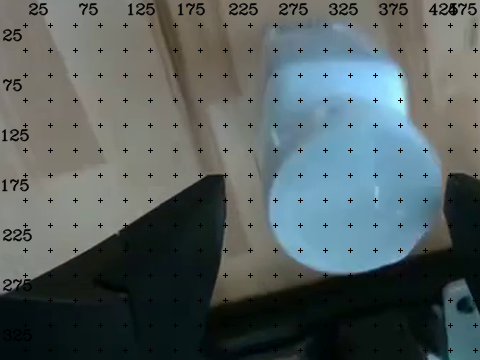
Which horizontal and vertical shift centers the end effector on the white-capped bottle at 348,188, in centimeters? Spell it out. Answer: Zero centimetres left; one centimetre up.
